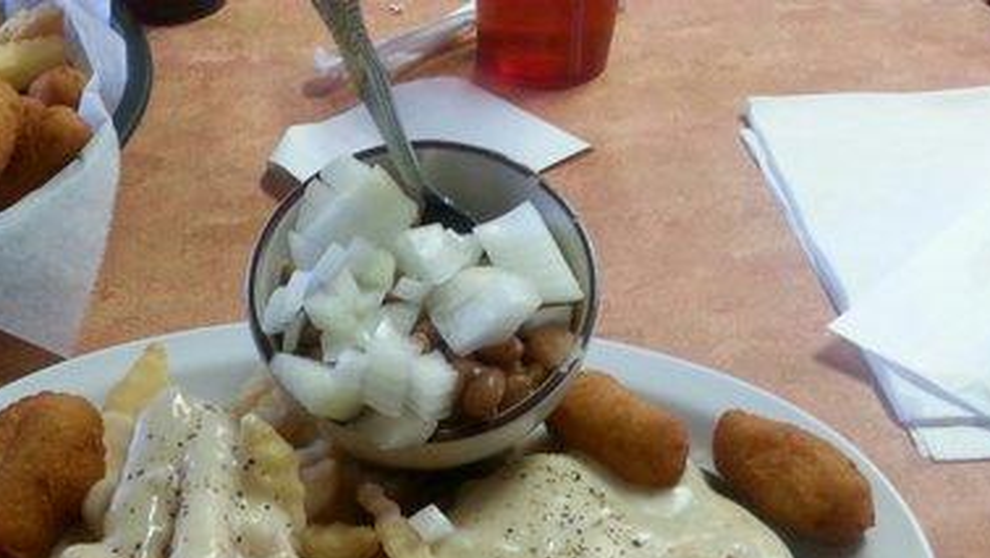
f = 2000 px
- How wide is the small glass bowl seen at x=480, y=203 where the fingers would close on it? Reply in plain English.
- About 106 mm, judging by the image.
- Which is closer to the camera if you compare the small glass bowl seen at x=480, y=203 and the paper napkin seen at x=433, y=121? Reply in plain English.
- Pretty sure it's the small glass bowl.
